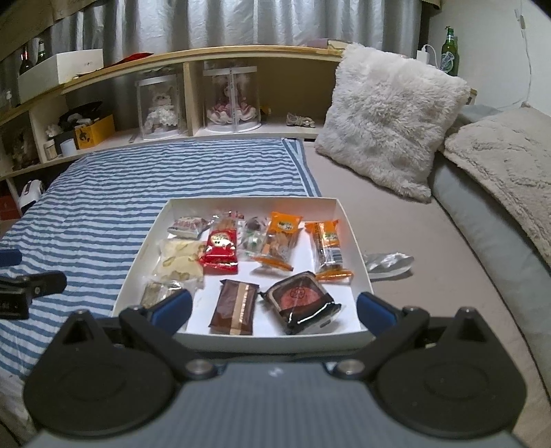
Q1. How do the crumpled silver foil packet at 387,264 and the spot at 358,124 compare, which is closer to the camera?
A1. crumpled silver foil packet at 387,264

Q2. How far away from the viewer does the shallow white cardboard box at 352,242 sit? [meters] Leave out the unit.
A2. 0.391

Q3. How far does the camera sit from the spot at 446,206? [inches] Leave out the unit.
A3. 22.0

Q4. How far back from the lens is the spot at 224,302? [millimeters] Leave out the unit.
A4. 321

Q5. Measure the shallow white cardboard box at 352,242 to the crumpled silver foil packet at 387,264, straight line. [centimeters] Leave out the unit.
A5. 8.7

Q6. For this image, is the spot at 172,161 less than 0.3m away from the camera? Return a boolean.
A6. false

